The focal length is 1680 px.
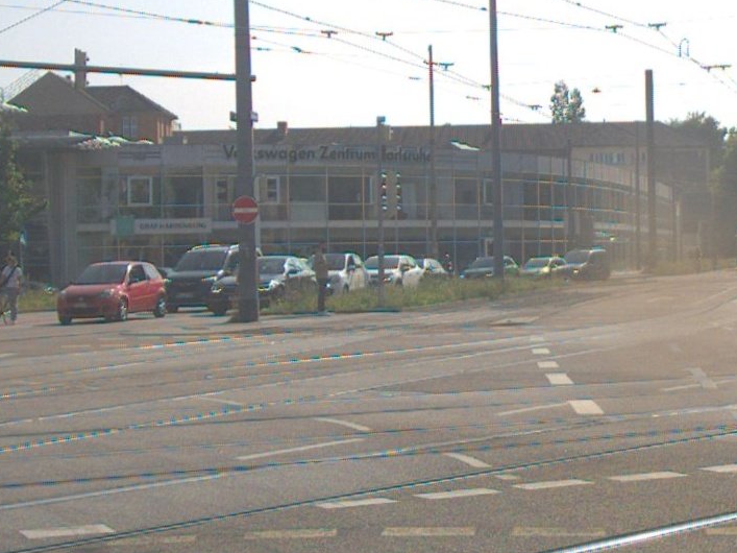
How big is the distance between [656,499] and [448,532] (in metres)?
1.49

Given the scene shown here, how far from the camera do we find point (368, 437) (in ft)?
45.9

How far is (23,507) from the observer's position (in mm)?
10649

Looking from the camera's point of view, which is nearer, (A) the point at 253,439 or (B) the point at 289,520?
(B) the point at 289,520

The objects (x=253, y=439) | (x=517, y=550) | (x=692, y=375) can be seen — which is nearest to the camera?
(x=517, y=550)

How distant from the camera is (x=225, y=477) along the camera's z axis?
11617mm

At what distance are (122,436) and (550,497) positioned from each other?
18.3 ft

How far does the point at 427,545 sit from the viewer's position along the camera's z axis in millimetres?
8604

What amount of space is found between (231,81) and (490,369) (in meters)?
18.3

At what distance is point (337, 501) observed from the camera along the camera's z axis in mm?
10161

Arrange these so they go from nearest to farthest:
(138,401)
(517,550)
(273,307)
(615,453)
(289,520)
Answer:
(517,550), (289,520), (615,453), (138,401), (273,307)

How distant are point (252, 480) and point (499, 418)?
4154mm

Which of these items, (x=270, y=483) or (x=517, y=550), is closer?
(x=517, y=550)

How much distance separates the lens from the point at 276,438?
14054mm

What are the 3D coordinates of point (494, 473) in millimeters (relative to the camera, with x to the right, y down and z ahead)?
(844, 1250, 11261)

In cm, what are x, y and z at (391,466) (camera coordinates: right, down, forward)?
(17, 128, 1195)

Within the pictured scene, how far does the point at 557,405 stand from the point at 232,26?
923 inches

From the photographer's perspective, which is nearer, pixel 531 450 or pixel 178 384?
pixel 531 450

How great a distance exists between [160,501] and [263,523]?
1173 millimetres

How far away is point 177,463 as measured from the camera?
1237 cm

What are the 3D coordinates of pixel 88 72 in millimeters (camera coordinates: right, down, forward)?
(-6489, -4504, 39455)

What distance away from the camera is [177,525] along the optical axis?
965cm

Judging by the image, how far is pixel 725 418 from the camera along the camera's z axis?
14316 millimetres
